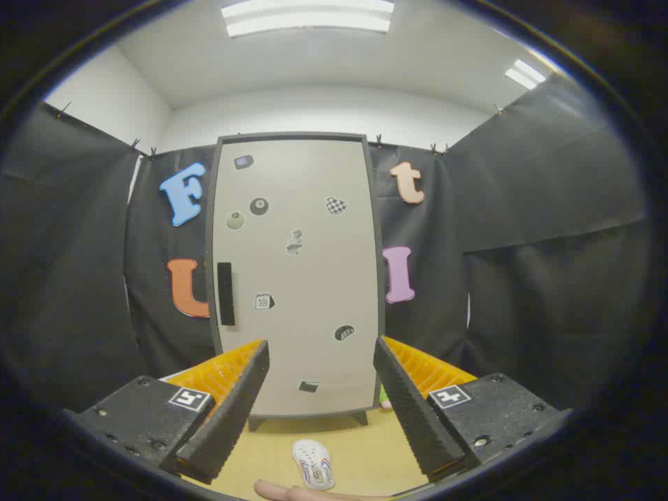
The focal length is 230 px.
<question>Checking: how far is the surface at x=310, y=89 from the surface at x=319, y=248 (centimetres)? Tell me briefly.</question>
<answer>approx 206.0 centimeters</answer>
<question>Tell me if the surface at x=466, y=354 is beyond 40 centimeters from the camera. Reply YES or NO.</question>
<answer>YES</answer>
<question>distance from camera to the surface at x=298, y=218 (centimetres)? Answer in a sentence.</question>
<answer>It's about 48.4 centimeters away.</answer>
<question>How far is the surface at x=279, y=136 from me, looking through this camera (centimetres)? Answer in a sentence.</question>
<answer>It's about 50.3 centimeters away.</answer>
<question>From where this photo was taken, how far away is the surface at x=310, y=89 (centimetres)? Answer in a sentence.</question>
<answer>I'd estimate 160.1 centimeters.</answer>
